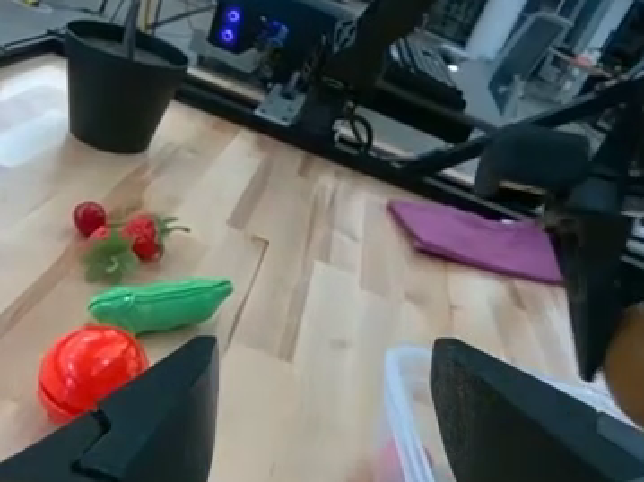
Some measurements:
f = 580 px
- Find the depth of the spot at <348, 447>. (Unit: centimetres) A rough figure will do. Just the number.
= 34
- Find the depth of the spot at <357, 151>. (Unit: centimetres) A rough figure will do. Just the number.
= 79
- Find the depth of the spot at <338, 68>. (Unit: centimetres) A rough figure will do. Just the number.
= 73
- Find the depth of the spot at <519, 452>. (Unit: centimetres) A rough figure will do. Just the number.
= 8
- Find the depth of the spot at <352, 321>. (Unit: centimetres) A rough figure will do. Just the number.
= 46
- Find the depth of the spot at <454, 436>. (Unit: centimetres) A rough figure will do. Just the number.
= 10
